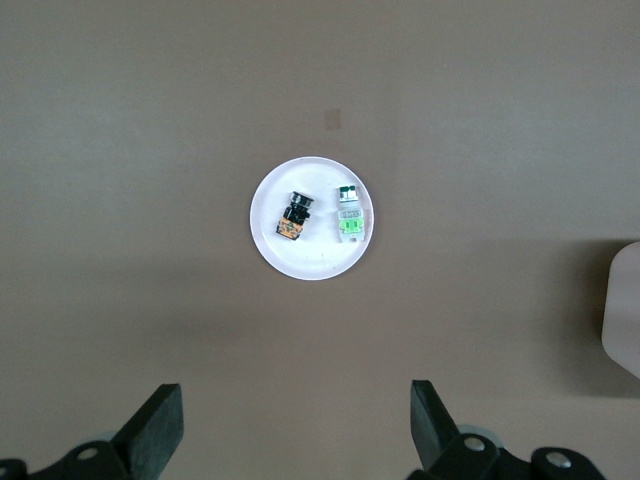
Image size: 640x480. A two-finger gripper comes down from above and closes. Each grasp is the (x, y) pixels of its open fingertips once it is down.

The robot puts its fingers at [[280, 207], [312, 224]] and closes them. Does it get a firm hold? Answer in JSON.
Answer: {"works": true}

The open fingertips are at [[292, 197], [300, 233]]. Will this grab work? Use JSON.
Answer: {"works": false, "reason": "too_narrow"}

